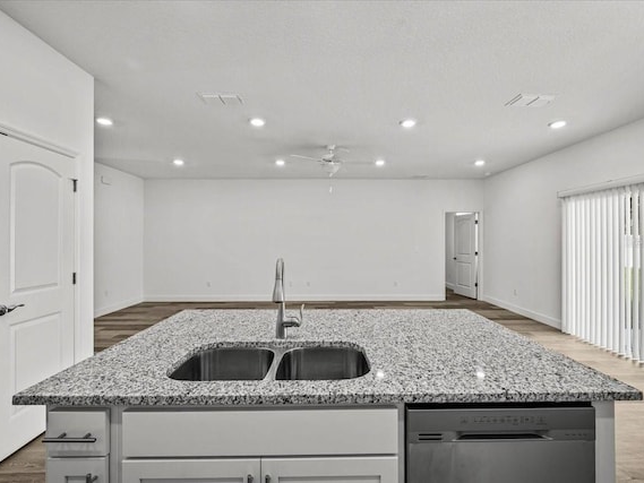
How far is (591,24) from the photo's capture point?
2.29 meters

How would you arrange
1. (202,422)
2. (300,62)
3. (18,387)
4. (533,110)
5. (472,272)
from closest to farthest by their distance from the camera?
1. (202,422)
2. (18,387)
3. (300,62)
4. (533,110)
5. (472,272)

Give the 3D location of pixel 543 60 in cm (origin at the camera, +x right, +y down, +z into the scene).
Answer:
(161, -132, 273)

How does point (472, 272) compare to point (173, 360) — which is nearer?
point (173, 360)

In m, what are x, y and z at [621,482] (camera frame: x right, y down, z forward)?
(1.68, 1.35, 2.10)

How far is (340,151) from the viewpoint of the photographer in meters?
5.49

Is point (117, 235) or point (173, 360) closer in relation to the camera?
point (173, 360)

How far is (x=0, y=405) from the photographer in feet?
7.08

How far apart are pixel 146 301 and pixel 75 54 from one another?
6.09 metres

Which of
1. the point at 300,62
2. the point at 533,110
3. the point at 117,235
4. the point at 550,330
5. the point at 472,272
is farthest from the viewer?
the point at 472,272

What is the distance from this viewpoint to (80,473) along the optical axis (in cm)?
103

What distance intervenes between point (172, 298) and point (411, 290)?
505 centimetres

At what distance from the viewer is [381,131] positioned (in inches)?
179

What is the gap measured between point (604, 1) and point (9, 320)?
12.8 ft

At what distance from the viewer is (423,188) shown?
7956mm

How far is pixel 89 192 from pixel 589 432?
10.9ft

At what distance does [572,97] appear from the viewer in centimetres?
343

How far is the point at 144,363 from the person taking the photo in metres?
1.28

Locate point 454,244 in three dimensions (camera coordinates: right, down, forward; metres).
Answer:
(3.31, 0.08, 9.37)

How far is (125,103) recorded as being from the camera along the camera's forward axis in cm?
362

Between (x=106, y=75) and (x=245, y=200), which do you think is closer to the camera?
(x=106, y=75)

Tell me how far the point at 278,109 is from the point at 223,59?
1.08 meters

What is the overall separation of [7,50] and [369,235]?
6.49m
